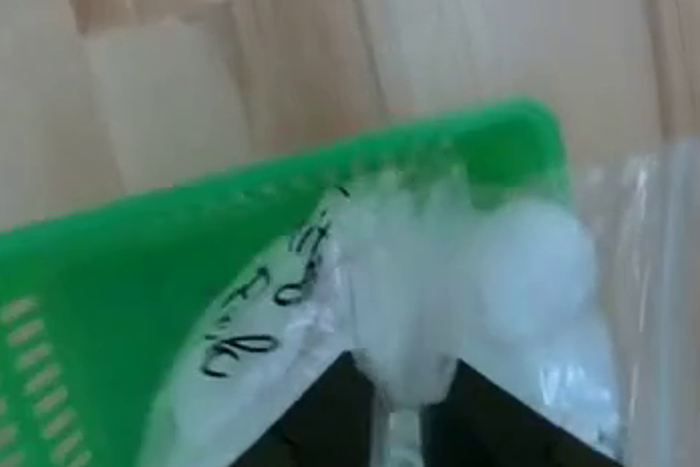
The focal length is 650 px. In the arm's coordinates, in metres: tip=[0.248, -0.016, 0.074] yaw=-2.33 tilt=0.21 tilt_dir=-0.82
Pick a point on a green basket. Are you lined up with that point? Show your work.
Green basket: pixel (27, 323)
Going straight down, the gripper lands at: (365, 282)
Error right in the image ≈ -0.096 m
Error up in the image ≈ -0.010 m
Image right, in the arm's axes = (cos(yaw), sin(yaw)) = (cos(-2.33), sin(-2.33)) = (-0.688, -0.725)
Image up, in the arm's axes = (-sin(yaw), cos(yaw)) = (0.725, -0.688)
Move = error right × image right + error up × image up = -0.096 × (-0.688, -0.725) + (-0.010) × (0.725, -0.688) = (0.059, 0.076) m
Target = tip + move = (0.248, -0.016) + (0.059, 0.076) = (0.307, 0.060) m
Length of the move = √(0.059² + 0.076²) = 0.096 m
Lined up (within 0.02 m)? 0.096 ≥ 0.02, so no
